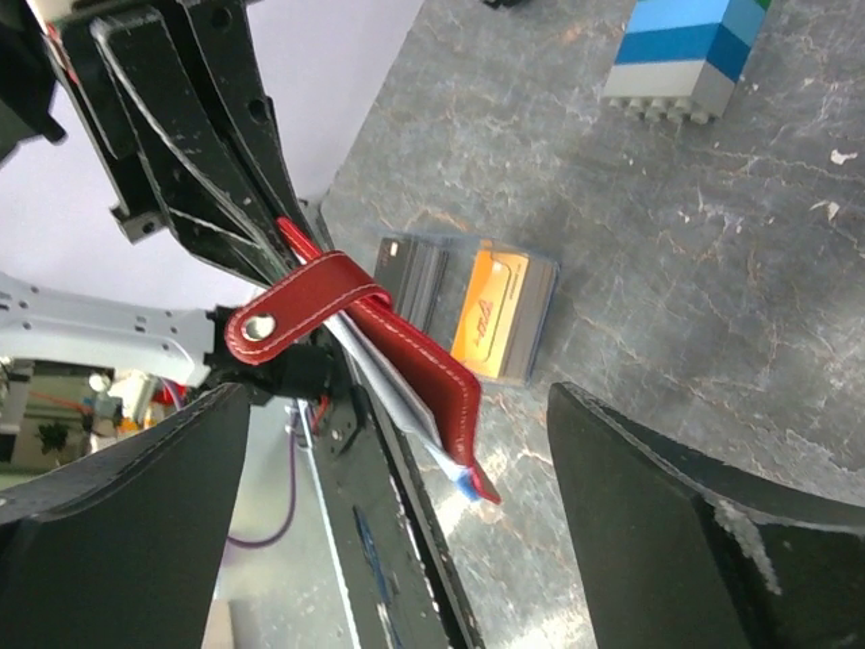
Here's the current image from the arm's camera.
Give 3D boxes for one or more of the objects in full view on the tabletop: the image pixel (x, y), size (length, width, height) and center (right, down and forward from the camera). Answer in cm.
1. toy brick block: [715, 45], [6.1, 1.9, 3.3], [14.3, -15.2, 33.9] cm
2. toy brick block: [696, 91], [6.0, 2.8, 3.2], [13.6, -12.9, 34.1] cm

